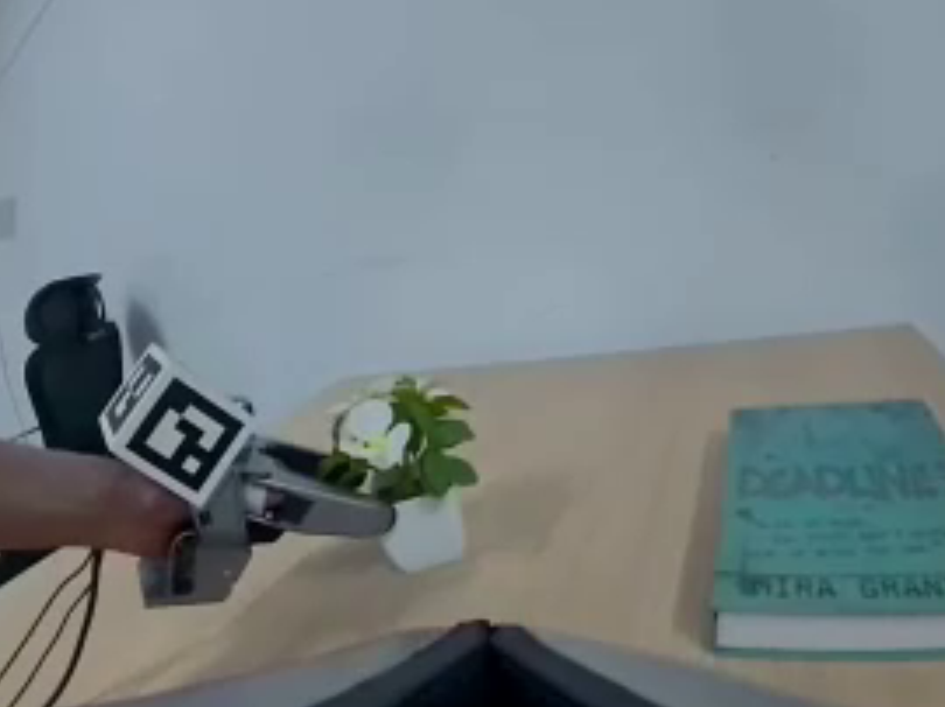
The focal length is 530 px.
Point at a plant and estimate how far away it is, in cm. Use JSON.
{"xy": [400, 435], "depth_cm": 35.9}
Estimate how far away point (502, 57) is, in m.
0.75
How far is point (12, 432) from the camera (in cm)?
171.5
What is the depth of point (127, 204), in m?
1.25
